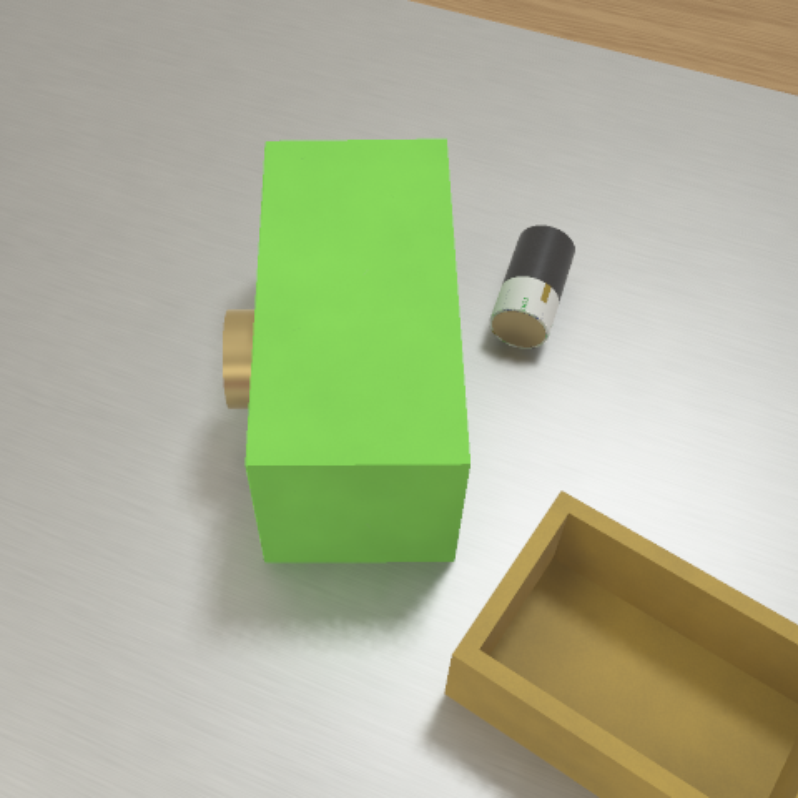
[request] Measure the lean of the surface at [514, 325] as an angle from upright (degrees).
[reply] ~0 deg
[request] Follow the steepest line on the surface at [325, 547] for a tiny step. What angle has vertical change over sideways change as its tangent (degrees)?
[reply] ~90 deg
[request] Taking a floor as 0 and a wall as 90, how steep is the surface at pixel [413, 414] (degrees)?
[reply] ~0 deg
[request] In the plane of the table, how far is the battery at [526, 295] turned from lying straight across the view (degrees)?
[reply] ~72 deg
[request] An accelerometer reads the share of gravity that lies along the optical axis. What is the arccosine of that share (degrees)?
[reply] ~33 deg
